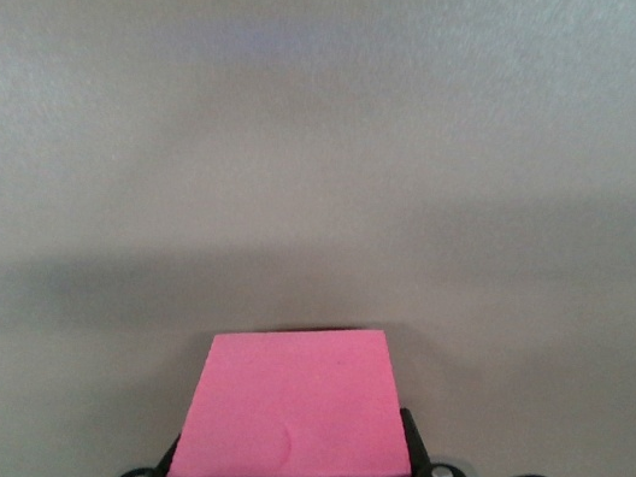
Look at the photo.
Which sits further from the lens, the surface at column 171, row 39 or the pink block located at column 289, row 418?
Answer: The surface at column 171, row 39
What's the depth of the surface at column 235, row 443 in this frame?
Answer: About 122mm
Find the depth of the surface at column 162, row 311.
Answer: About 183mm
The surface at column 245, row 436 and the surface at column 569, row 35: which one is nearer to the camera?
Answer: The surface at column 245, row 436
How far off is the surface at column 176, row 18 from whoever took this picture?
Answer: About 160mm
